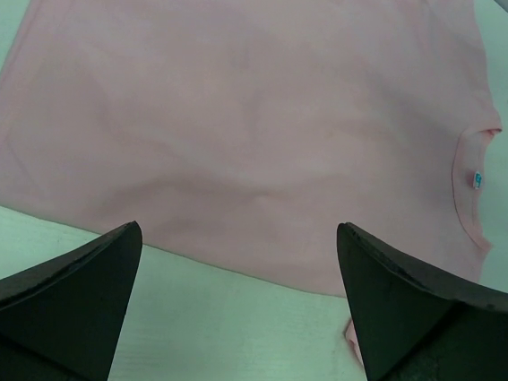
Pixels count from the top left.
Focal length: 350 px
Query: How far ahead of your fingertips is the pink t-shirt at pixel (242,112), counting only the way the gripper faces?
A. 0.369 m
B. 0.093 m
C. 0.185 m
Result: C
